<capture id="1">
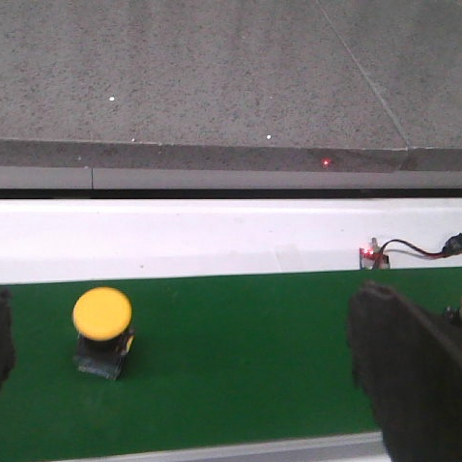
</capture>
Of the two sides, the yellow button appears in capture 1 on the left.
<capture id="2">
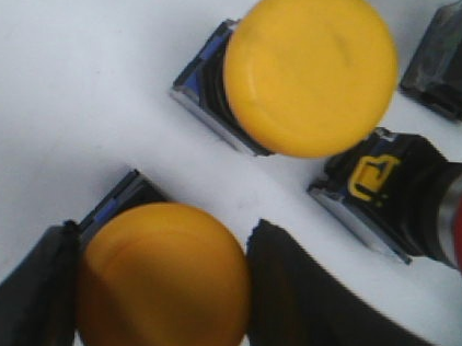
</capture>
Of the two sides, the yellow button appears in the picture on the right.
